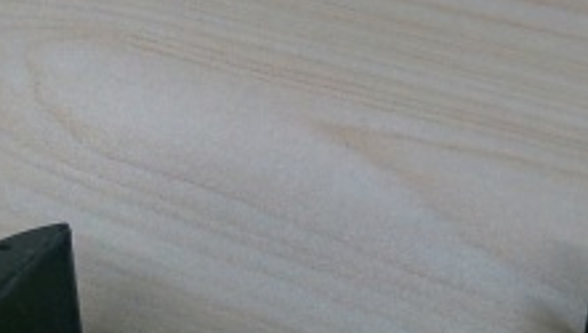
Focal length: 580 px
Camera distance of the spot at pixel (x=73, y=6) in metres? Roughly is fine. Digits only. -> 0.14
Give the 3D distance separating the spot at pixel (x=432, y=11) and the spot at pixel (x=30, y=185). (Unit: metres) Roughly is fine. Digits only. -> 0.10
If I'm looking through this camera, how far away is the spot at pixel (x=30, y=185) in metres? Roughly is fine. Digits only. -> 0.11
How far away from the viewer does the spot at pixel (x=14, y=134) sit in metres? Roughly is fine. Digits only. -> 0.12
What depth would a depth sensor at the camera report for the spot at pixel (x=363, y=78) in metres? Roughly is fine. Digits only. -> 0.13
